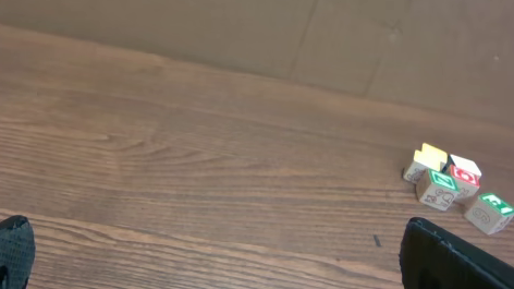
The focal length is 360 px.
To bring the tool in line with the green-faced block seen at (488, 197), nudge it right.
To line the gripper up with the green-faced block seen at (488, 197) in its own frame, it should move 30 centimeters to the right and 18 centimeters down.
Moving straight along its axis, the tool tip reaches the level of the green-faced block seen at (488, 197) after 23 centimeters.
